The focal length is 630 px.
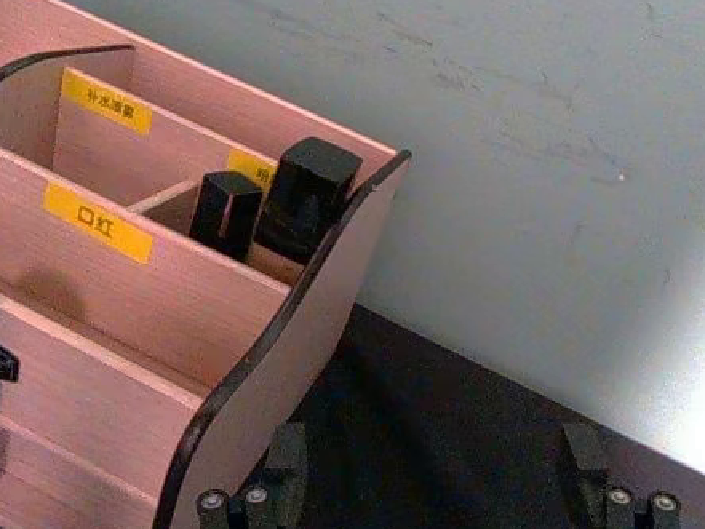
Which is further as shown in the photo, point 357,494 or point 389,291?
point 389,291

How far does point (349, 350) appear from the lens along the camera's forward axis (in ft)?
1.290

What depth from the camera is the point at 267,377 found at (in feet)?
0.788

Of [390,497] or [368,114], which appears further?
[368,114]

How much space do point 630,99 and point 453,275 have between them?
0.160 m

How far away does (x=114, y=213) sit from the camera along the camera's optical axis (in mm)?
255

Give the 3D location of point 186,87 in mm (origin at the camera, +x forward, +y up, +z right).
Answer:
(350, 98, -91)

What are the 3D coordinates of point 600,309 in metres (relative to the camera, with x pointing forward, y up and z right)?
(0.402, -0.029, 0.163)

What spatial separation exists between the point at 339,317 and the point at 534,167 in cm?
15.4

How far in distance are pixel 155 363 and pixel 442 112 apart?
0.227 m

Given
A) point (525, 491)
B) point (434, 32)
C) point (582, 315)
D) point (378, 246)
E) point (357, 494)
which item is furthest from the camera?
point (378, 246)

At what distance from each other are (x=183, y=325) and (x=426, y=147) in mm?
207

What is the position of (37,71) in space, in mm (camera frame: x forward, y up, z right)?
(296, 89, -143)

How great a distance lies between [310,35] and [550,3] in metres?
0.150

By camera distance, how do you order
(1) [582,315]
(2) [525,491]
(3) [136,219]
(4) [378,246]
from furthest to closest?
(4) [378,246] > (1) [582,315] > (2) [525,491] > (3) [136,219]

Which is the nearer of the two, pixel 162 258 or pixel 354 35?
pixel 162 258

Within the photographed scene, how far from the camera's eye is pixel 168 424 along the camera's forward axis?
0.679 feet

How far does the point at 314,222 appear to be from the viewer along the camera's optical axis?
0.254m

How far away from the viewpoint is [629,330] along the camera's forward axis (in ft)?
1.316

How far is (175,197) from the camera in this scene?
293 millimetres

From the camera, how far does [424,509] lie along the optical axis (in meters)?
0.308

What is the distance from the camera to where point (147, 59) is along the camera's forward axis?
35.2 cm

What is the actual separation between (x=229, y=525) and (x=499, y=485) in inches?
9.23
